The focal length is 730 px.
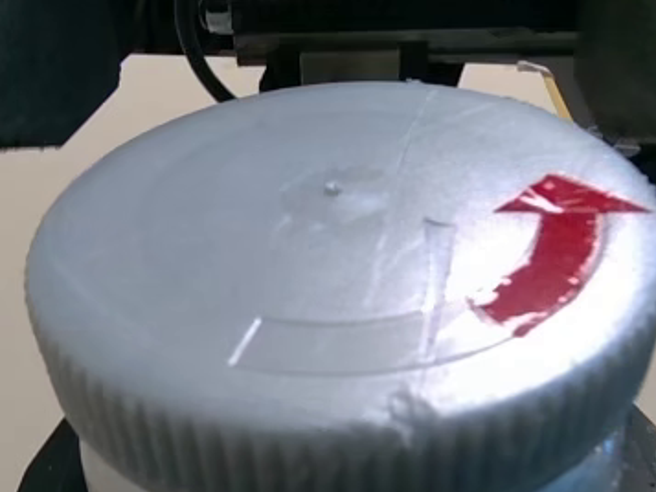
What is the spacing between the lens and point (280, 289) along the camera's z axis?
63 millimetres

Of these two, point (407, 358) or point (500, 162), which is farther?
point (500, 162)

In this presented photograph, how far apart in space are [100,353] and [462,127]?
0.049 m

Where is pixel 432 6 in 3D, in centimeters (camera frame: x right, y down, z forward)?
(2.2, -5.0, 15.8)

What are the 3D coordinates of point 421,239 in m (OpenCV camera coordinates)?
(0.009, -0.001, 0.069)

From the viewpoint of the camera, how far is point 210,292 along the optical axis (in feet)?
0.208

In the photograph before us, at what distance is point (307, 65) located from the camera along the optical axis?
171mm

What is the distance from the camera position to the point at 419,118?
0.088m

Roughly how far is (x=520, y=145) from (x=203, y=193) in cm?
3.5

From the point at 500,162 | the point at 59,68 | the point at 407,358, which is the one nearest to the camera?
the point at 407,358

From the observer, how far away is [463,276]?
2.52 inches

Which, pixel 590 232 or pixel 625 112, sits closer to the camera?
pixel 590 232

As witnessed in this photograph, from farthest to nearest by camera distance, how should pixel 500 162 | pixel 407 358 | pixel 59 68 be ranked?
1. pixel 59 68
2. pixel 500 162
3. pixel 407 358

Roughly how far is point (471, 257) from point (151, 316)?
29mm

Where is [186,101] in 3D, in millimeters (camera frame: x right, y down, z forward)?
(-112, -113, 577)

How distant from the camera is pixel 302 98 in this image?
95mm

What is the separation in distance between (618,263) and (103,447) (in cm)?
4.8

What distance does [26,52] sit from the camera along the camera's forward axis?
4.46 inches

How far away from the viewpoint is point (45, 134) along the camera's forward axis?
0.119 metres

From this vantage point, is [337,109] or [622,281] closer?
[622,281]

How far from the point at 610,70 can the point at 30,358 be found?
27.3 centimetres

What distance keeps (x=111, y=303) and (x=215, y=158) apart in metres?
0.025

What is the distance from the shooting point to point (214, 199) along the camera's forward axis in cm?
7.5
